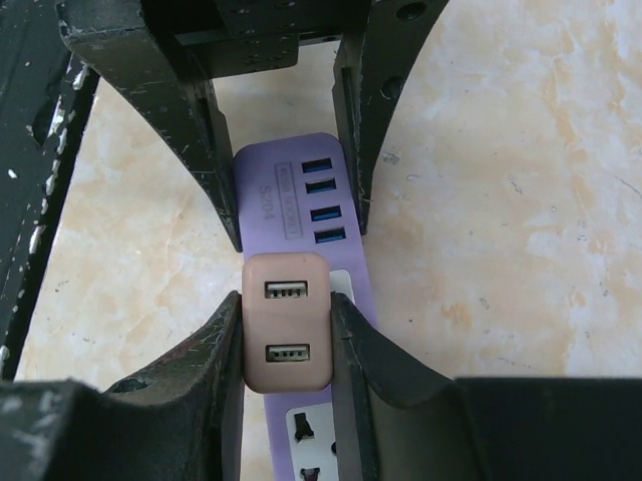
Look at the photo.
If you measured straight from the spot at pixel x=393, y=234 to the spot at pixel x=385, y=203 with a ruler, what would you get (inches)? Just the number.
0.6
What's the distance to the spot at pixel x=201, y=224 from the camera position (inches)? Just the number.
8.7
Find the distance between the spot at pixel x=617, y=367 and the camera. Measure in inches. Just the number.
8.1
What's the camera's distance to the spot at pixel x=605, y=112 (inches)? Just the number.
9.0
Depth to the spot at pixel x=216, y=252, please. Measure in inches. Just the number.
8.5
